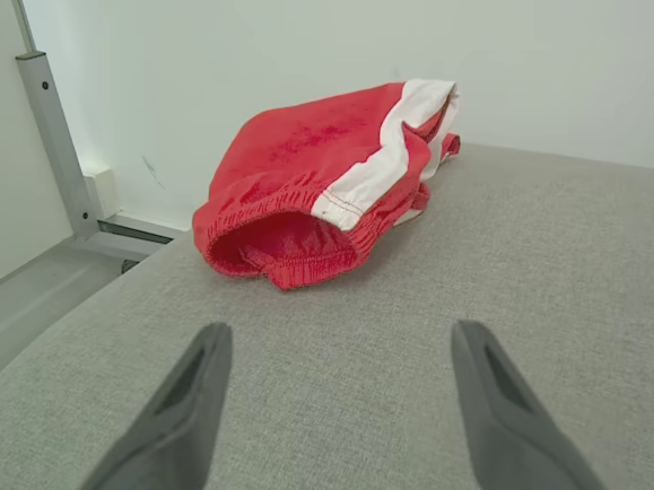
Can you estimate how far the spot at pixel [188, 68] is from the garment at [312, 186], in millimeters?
633 mm.
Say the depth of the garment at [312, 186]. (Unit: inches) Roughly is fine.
12 in.
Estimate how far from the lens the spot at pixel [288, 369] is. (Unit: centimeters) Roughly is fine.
27 cm.
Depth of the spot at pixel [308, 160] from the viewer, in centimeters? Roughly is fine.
39 cm.
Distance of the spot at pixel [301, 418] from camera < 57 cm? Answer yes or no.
Yes.
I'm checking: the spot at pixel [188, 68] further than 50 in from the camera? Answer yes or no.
No.
